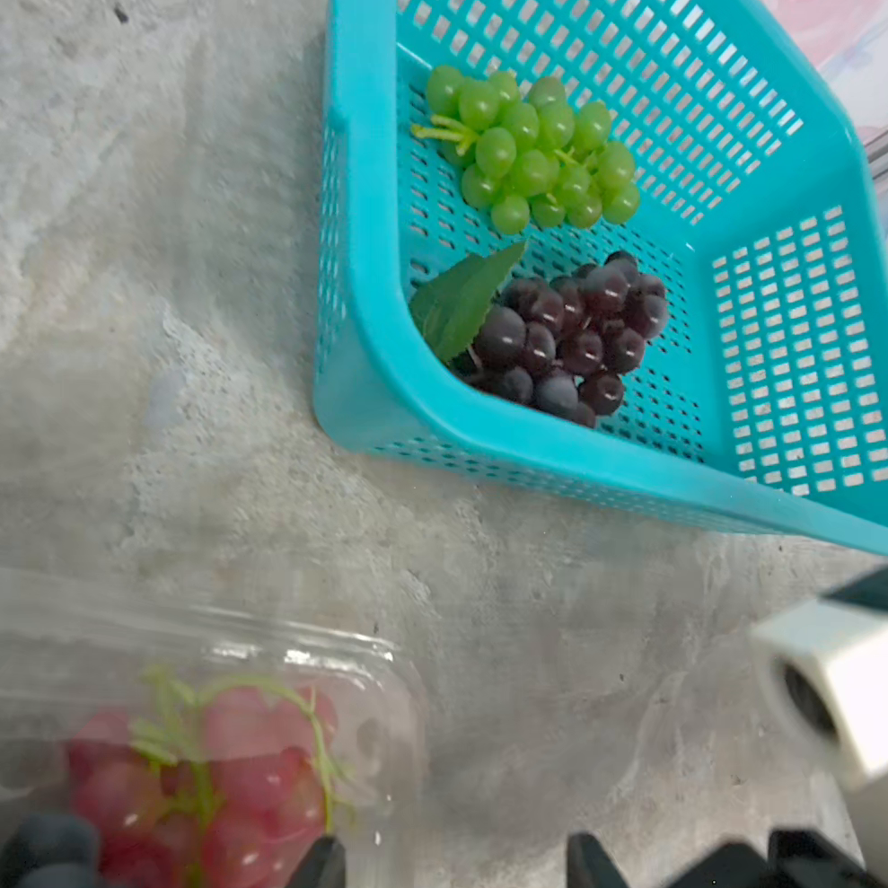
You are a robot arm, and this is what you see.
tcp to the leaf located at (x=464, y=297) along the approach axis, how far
around 6.3 in
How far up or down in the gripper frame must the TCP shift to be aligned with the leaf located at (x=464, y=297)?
up: 2.2 in
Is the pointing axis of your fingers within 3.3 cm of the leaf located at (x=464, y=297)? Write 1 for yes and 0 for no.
0
